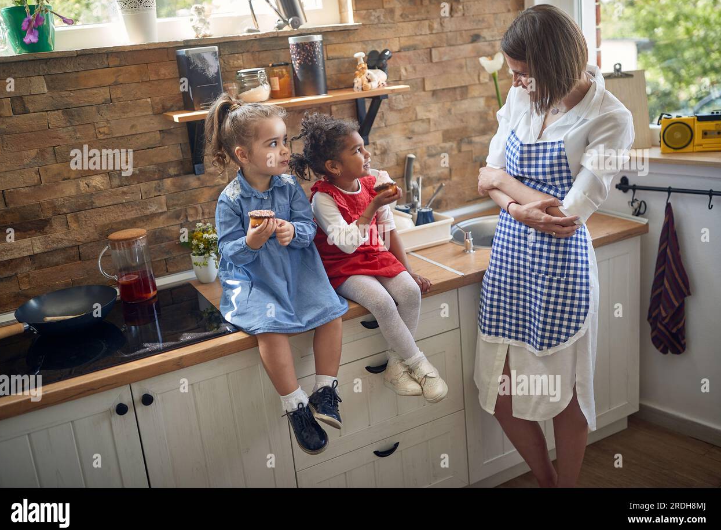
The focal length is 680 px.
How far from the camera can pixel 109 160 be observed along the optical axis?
2.09 metres

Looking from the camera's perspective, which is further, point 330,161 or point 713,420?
point 713,420

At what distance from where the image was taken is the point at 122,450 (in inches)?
67.5

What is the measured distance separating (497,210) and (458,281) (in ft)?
2.70

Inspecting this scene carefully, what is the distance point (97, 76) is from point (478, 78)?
1442 mm

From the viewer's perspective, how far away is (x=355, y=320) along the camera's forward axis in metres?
1.95

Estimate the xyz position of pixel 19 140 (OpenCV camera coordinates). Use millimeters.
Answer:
(-977, -358, 1958)

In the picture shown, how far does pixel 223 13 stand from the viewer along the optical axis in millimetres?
2281

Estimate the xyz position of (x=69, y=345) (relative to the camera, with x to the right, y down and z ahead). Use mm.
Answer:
(-766, 213, 1801)

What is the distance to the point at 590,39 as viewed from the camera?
2781mm

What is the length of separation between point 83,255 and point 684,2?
2277 mm

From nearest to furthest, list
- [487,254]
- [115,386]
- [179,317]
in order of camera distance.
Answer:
[115,386]
[179,317]
[487,254]

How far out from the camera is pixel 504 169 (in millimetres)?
2043

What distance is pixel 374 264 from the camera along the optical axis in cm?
196

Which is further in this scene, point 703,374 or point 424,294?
point 703,374

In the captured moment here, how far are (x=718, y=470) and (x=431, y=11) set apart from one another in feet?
6.34

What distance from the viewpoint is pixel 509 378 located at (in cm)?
209

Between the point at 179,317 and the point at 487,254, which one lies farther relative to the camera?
the point at 487,254

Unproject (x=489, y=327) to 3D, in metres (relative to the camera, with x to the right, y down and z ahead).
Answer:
(0.39, 0.19, 2.09)

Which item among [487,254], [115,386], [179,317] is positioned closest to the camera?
[115,386]

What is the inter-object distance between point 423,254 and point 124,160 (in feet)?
3.32

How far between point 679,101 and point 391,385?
5.36 ft

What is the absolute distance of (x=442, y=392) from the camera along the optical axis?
1.93m
